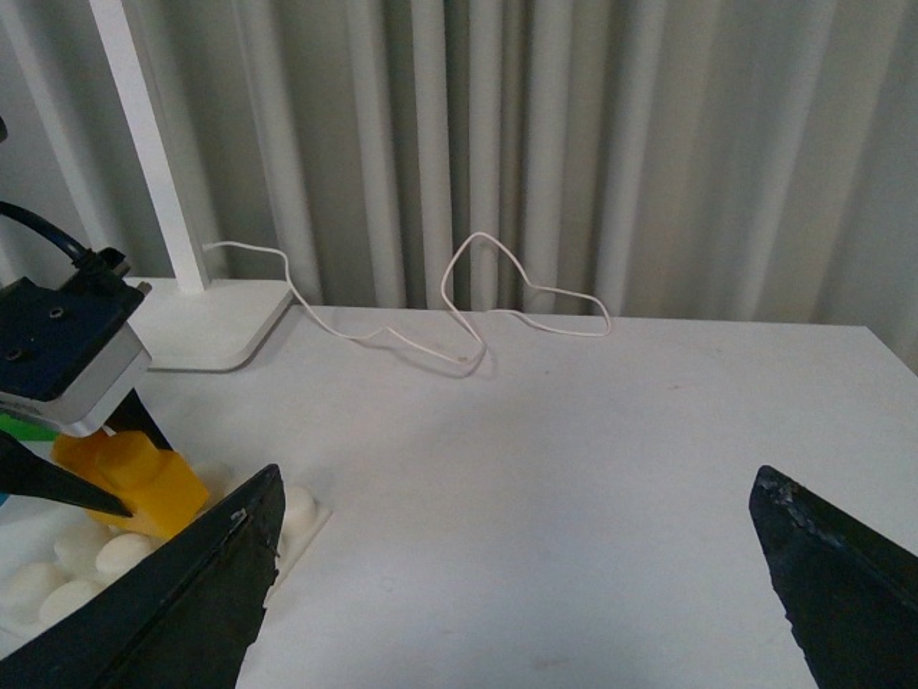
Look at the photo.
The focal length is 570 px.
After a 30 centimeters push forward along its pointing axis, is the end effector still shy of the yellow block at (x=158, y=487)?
no
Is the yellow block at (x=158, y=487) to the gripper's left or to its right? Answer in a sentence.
In the photo, the yellow block at (x=158, y=487) is found to the left of the gripper.
